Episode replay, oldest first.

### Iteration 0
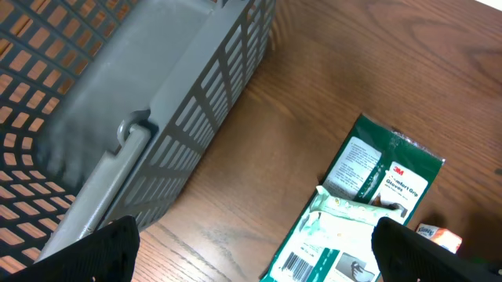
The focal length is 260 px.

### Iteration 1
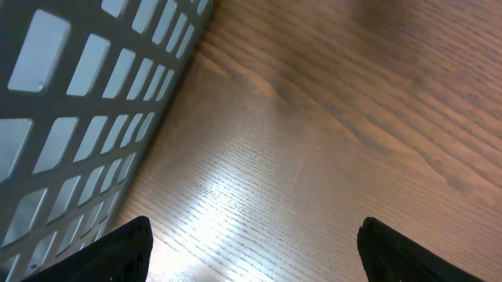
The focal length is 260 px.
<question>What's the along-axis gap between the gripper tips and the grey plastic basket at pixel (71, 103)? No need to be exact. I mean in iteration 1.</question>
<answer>The gripper's remaining advance to be level with the grey plastic basket at pixel (71, 103) is 0.03m.</answer>
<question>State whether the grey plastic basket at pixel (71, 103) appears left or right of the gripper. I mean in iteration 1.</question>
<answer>In the photo, the grey plastic basket at pixel (71, 103) is found to the left of the gripper.</answer>

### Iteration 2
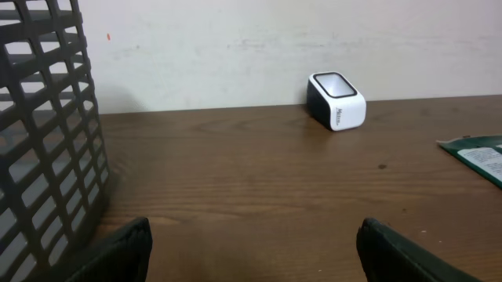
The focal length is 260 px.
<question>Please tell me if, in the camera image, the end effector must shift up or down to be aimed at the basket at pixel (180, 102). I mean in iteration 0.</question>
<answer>To point right at the basket at pixel (180, 102), the image-frame shift for the gripper is up.</answer>
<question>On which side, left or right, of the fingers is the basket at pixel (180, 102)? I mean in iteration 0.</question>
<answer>Horizontally, the basket at pixel (180, 102) is offset from the gripper to the left.</answer>
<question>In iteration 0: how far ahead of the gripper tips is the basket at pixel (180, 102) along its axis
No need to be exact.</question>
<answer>Only counting the approach direction, the basket at pixel (180, 102) is forward of the fingertip plane by 0.06m.</answer>
